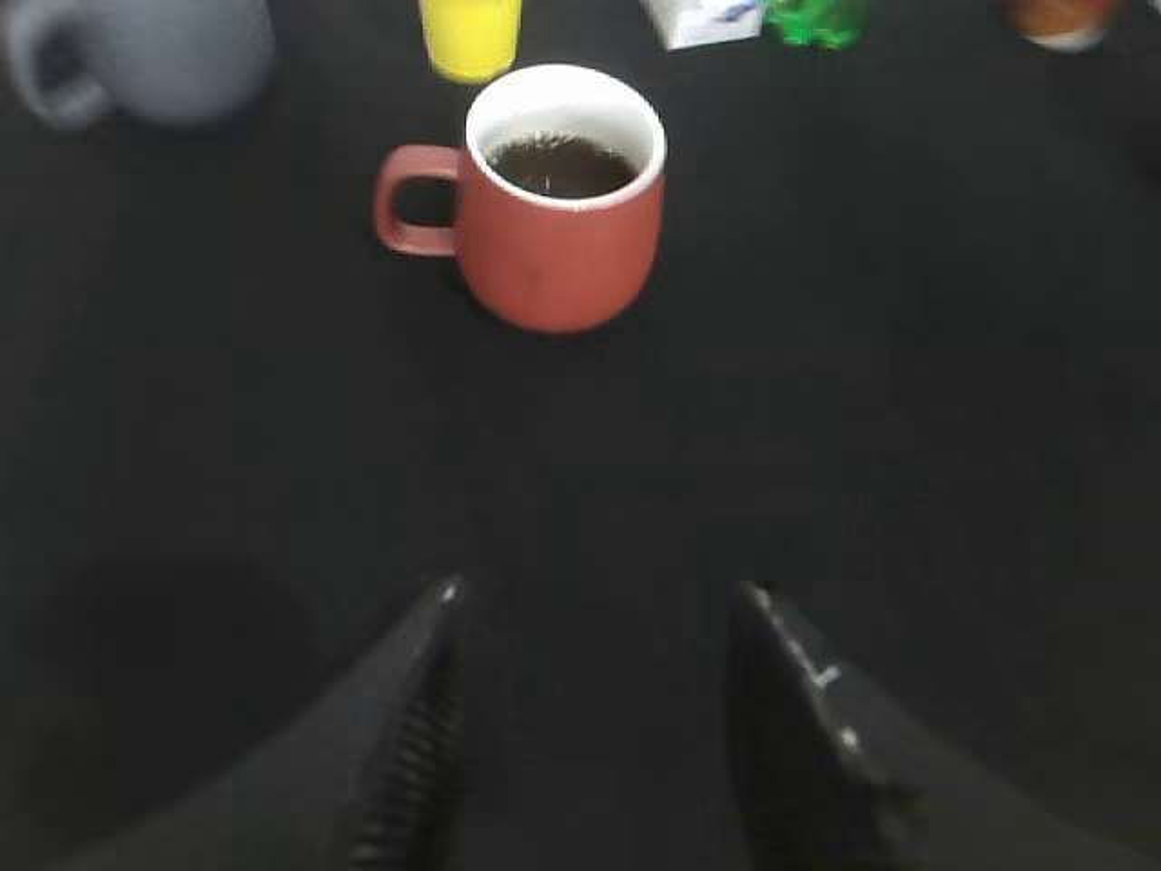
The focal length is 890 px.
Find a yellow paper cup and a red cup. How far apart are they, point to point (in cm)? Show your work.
Yellow paper cup: at (468, 35), depth: about 44.4 cm
Red cup: at (550, 264), depth: about 34.9 cm
Gap in the image plane: about 13.5 cm
Depth gap = 44.4 - 34.9 = 9.5 cm
Total distance = sqrt(gap in the image plane^2 + depth gap^2) = sqrt(13.5^2 + 9.5^2) = 16.5 cm
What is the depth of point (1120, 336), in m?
0.425
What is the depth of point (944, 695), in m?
0.324
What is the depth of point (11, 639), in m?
0.301
